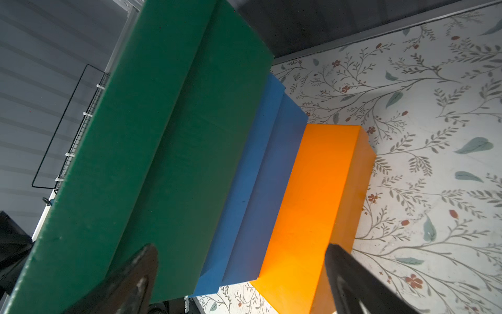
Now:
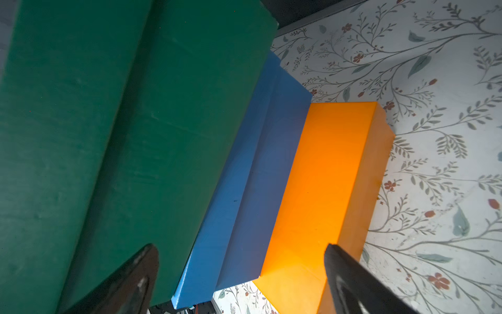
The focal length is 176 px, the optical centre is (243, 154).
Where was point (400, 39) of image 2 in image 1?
[379, 77]
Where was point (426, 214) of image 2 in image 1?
[402, 223]
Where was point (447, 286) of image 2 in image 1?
[420, 286]
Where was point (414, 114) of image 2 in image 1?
[391, 138]
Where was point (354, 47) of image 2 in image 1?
[342, 80]
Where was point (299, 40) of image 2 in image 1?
[295, 70]
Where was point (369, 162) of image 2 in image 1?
[355, 175]
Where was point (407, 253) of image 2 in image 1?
[388, 257]
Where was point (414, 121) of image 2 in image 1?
[391, 144]
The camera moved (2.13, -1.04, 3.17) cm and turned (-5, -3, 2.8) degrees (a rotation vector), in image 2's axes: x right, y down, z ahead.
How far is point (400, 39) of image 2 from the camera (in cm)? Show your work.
Same point in image 1: (379, 77)
Lens distortion: small, but non-square pixels can throw off triangulation
Estimated depth ≈ 28.0 cm
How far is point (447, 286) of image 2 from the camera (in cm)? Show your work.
Same point in image 1: (420, 286)
Lens distortion: small, but non-square pixels can throw off triangulation
Estimated depth ≈ 19.7 cm
